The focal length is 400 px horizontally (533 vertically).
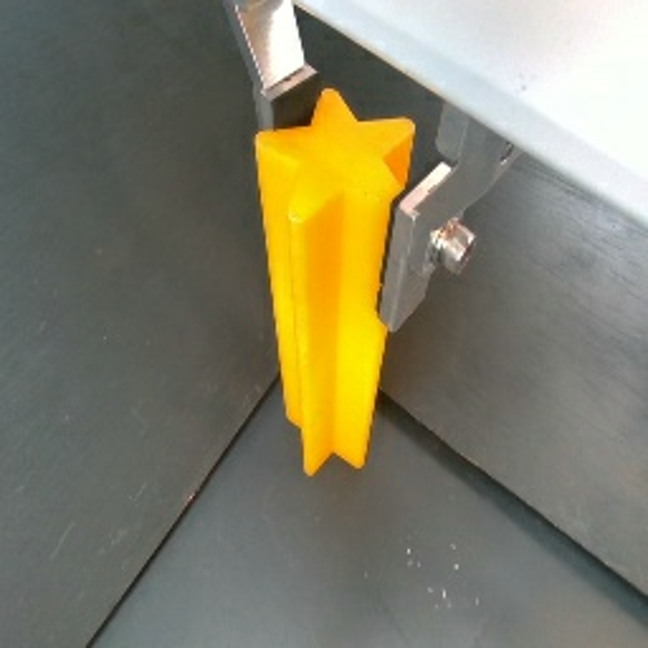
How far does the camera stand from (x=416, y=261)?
0.374ft

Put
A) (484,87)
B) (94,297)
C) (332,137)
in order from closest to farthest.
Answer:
(484,87) < (332,137) < (94,297)

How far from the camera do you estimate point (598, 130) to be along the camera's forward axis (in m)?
0.062

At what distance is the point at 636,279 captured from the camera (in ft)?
0.626

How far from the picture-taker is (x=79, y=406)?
190 millimetres

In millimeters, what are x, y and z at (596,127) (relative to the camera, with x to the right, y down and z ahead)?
(44, -24, 62)

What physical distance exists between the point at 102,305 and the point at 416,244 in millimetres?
161

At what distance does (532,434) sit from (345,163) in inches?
6.23

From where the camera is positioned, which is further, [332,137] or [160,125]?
[160,125]

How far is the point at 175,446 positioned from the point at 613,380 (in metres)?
0.228

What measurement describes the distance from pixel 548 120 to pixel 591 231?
16.6 centimetres

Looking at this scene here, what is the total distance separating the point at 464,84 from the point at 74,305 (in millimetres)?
187

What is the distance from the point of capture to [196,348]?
22.5 centimetres

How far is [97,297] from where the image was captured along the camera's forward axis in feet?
0.643

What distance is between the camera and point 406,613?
0.658 ft

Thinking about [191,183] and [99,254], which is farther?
[191,183]

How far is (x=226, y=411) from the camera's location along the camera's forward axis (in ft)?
0.772

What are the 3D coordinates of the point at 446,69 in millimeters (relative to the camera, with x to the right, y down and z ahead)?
(25, -37, 75)

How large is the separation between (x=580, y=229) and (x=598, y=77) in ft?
0.548

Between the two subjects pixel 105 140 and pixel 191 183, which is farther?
pixel 191 183

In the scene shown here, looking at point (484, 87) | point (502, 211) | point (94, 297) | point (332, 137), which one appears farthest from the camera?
point (502, 211)

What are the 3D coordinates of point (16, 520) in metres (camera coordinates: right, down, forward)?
(-0.134, 0.065, 0.175)

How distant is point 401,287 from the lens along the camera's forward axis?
0.396 ft
